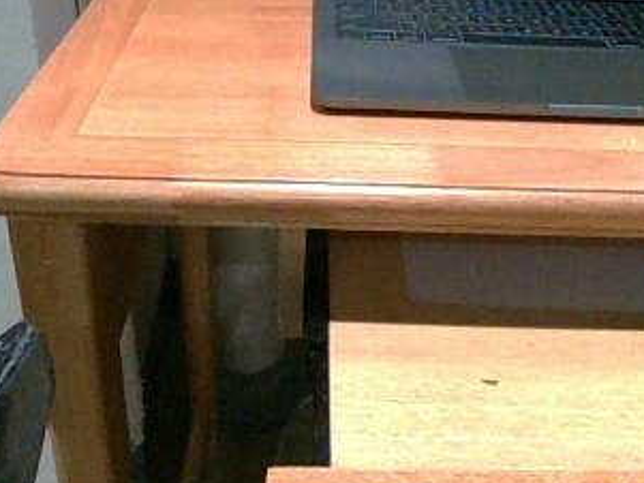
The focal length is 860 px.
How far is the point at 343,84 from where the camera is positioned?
45.6cm

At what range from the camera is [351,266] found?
0.440 metres

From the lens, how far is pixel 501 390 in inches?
14.43

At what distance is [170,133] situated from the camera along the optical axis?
1.373ft

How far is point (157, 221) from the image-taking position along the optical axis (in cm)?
38.7

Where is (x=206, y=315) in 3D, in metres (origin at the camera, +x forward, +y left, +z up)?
(1.000, 0.133, -0.084)

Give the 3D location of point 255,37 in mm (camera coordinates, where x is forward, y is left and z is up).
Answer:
(529, 41, 128)

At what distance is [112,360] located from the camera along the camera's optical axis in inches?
18.56

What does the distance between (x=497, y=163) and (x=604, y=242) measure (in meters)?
0.090

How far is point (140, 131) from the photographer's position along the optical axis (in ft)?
1.377

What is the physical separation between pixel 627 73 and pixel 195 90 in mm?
245

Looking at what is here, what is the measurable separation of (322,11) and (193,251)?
1.519 feet

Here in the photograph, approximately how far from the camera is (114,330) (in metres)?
0.470

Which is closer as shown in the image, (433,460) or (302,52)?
(433,460)

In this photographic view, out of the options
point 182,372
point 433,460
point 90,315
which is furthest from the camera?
point 182,372

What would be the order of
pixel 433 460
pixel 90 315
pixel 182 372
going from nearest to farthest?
pixel 433 460
pixel 90 315
pixel 182 372

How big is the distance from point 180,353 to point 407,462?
2.426 feet

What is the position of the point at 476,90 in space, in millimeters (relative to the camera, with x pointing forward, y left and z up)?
(453, -83, 81)

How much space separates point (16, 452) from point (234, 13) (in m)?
0.498

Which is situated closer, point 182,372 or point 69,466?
point 69,466

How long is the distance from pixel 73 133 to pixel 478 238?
0.212 m

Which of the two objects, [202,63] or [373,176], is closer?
[373,176]

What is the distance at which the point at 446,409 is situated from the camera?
1.165 feet
